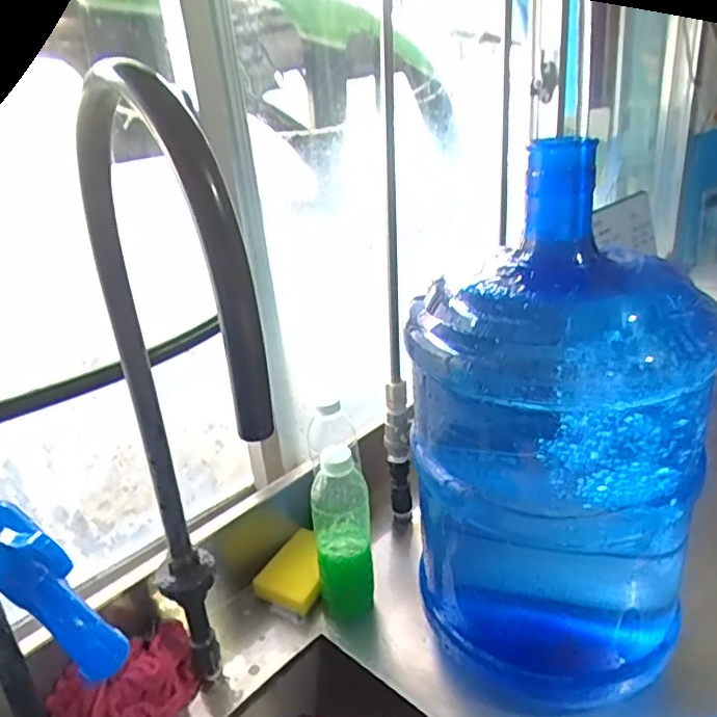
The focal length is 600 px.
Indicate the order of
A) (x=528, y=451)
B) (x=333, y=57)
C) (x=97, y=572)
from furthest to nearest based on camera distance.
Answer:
(x=333, y=57), (x=97, y=572), (x=528, y=451)

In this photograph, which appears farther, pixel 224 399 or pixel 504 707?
pixel 224 399

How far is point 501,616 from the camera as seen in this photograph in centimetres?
58.4

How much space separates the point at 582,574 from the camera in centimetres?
58.0

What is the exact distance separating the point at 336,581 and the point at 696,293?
17.32 inches

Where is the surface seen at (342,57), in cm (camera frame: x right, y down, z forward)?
(-4.7, -87.9, 174.9)

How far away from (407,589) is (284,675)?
172 millimetres

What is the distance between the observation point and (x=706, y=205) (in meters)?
1.70

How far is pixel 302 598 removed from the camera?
661 mm

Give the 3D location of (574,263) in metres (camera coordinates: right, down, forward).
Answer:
(0.167, -0.074, 0.463)

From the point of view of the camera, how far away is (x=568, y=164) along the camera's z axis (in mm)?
438

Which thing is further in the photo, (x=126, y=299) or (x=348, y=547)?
(x=348, y=547)

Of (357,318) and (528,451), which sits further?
(357,318)

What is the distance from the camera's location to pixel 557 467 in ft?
1.72

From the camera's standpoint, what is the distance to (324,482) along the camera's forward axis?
611 millimetres

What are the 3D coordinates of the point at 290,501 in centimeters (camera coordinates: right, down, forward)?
(-8.5, 17.8, 74.7)

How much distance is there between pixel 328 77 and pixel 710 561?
5.110 ft

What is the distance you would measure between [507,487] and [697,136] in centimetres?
144.3

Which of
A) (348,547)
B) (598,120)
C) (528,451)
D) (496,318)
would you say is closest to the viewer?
(496,318)

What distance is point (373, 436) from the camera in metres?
0.80

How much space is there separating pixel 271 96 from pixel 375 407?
217.7 cm

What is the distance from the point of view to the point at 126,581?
601mm

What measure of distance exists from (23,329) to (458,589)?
532 mm
